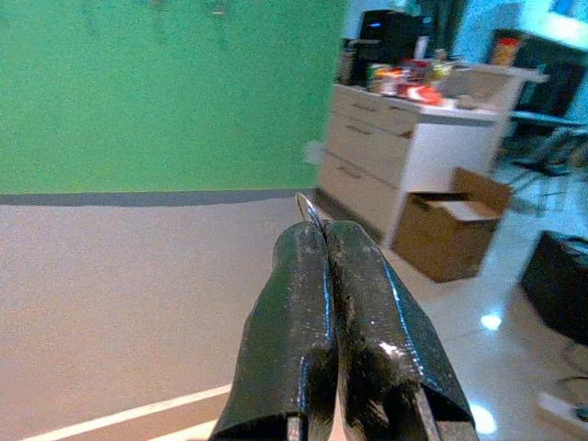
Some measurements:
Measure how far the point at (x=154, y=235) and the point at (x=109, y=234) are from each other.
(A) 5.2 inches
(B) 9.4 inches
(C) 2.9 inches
(C) 2.9 inches

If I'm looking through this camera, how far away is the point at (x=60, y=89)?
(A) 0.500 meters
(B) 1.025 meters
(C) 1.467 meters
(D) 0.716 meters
(A) 0.500 meters

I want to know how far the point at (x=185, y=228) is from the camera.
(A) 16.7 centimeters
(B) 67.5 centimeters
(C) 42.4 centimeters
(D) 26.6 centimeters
(B) 67.5 centimeters

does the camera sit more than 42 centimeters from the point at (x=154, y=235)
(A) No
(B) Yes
(B) Yes

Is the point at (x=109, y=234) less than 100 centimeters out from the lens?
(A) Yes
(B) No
(A) Yes

